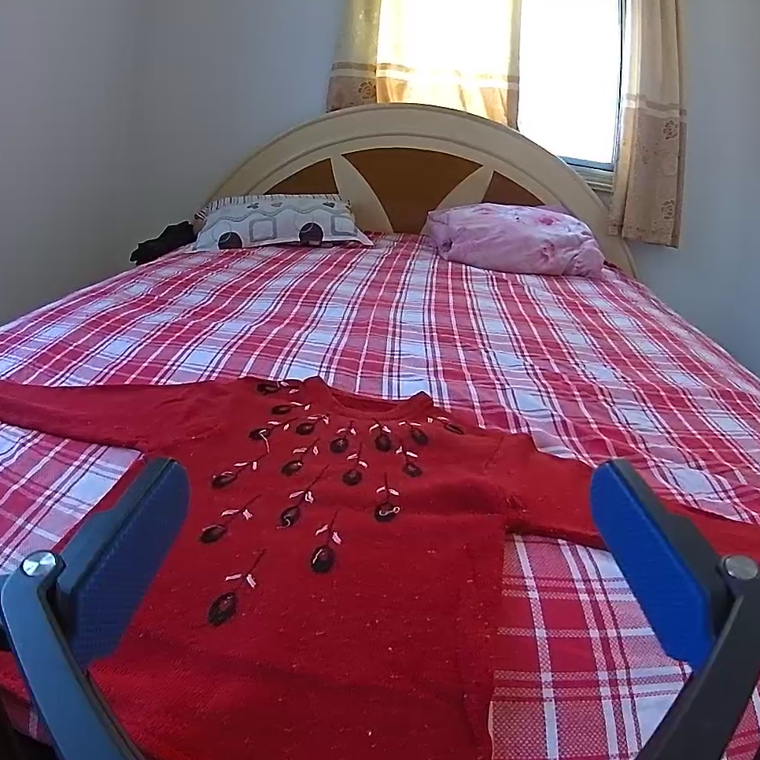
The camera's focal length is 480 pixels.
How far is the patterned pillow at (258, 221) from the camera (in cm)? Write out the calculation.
Actual span ≈ 51.2 cm
Edges: (202, 223), (354, 219)
Span in pixels = √((354 - 202)² + (223 - 219)²) = 152 px
Depth = focal length · actual span / span in pixels = 480 · 51.2 / 152 = 161.7 cm
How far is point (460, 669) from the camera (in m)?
0.233
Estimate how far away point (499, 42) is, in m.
1.619
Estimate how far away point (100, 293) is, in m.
0.964
